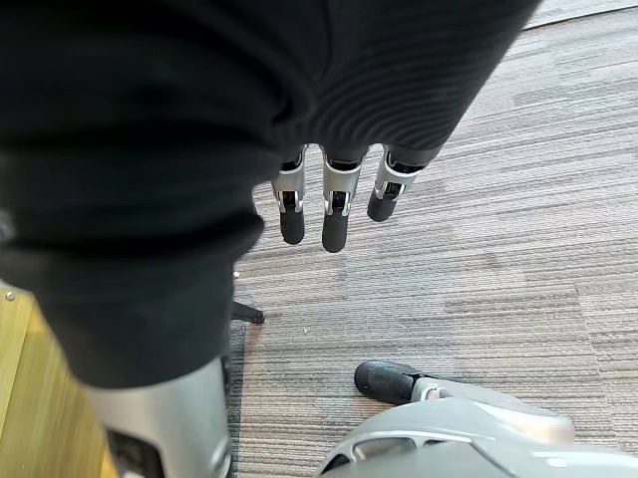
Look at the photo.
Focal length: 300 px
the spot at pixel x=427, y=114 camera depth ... 7.0 centimeters
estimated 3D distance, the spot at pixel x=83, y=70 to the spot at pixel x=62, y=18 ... 0.5 centimeters
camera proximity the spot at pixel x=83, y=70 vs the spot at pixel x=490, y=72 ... The spot at pixel x=83, y=70
